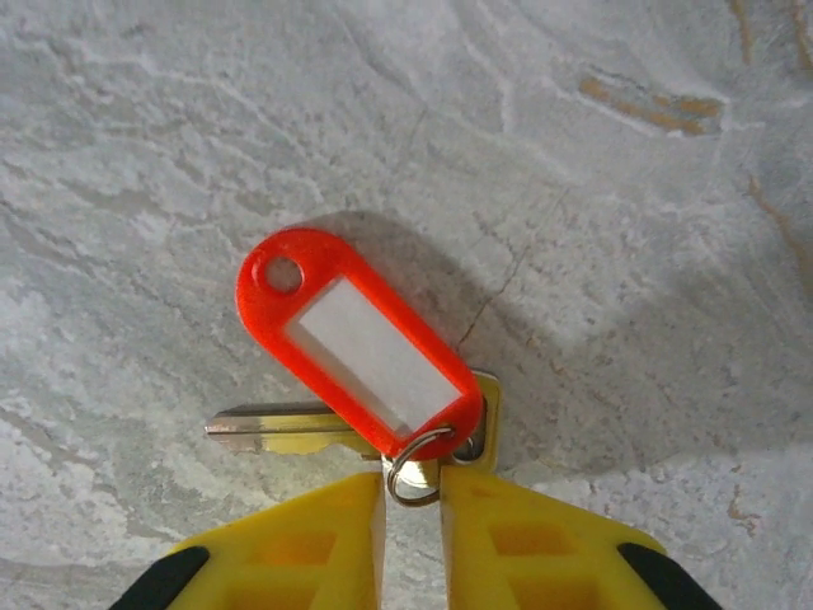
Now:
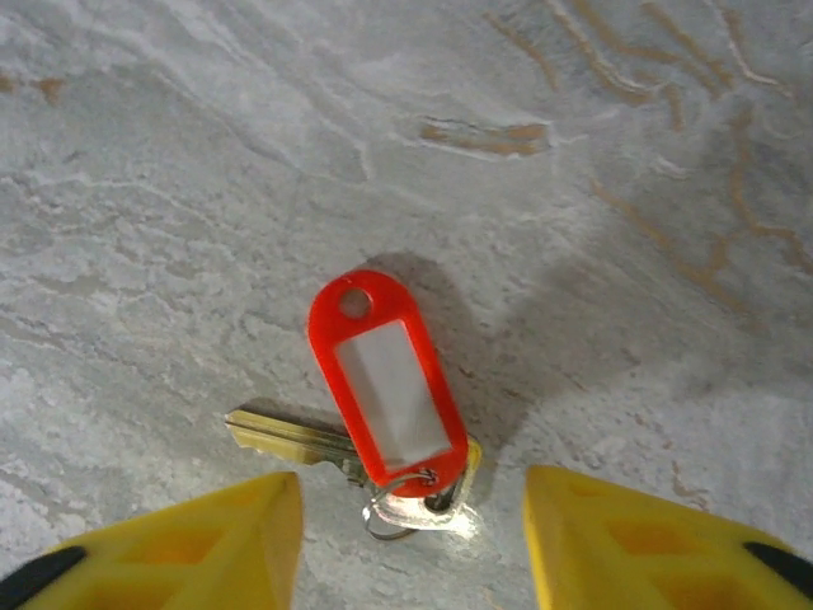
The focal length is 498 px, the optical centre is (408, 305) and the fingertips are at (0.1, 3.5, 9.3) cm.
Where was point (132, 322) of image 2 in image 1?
[183, 256]
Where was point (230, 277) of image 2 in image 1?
[313, 221]
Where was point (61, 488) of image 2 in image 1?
[70, 434]
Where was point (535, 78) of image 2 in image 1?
[729, 41]
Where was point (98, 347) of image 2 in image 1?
[136, 280]
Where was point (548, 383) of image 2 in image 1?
[637, 391]
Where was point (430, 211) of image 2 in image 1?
[565, 182]
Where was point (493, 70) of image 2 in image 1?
[684, 21]
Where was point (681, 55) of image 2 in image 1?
out of view
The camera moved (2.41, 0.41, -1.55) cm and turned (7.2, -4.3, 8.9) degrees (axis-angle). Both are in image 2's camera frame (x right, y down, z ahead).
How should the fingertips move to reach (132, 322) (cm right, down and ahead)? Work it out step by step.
Match in image 1: (183, 256)
Lens distortion: small
With the camera's turn undone = (183, 256) rotated by (-7.2, 4.3, -8.9) degrees = (227, 351)
Shift in x = 227 - 132 = 95 px
Pixels from centre = 227 - 408 = -181 px
Depth = (focal length * move right - pixels from centre * move ahead) / shift = (498 * 2.41 - (-181) * (-1.55)) / 95 = (1200.18 - 280.55) / 95 = 919.63 / 95 = 9.7 cm
Right of the camera = (x - centre x) * depth / focal length = (132 - 408) * 9.7 / 498 = -5.4 cm
Down from the camera = (y - centre y) * depth / focal length = (322 - 305) * 9.7 / 498 = 0.3 cm
From the fingertips = (right, down, depth) - fingertips = (-5.4, 0.3, 9.7) - (0.1, 3.5, 9.3) = (-5.5, -3.2, 0.4) cm
If I closed now, would that point be between the fingertips? no
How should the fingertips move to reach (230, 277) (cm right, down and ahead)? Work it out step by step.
Match in image 1: (313, 221)
Lens distortion: small
With the camera's turn undone = (313, 221) rotated by (-7.2, 4.3, -8.9) degrees = (345, 297)
Shift in x = 345 - 230 = 115 px
Pixels from centre = 345 - 408 = -63 px
Depth = (focal length * move right - pixels from centre * move ahead) / shift = (498 * 2.41 - (-63) * (-1.55)) / 115 = (1200.18 - 97.65) / 115 = 1102.53 / 115 = 9.6 cm
Right of the camera = (x - centre x) * depth / focal length = (230 - 408) * 9.6 / 498 = -3.4 cm
Down from the camera = (y - centre y) * depth / focal length = (277 - 305) * 9.6 / 498 = -0.5 cm
From the fingertips = (right, down, depth) - fingertips = (-3.4, -0.5, 9.6) - (0.1, 3.5, 9.3) = (-3.5, -4.0, 0.3) cm
If I closed now, would that point be between the fingertips? no
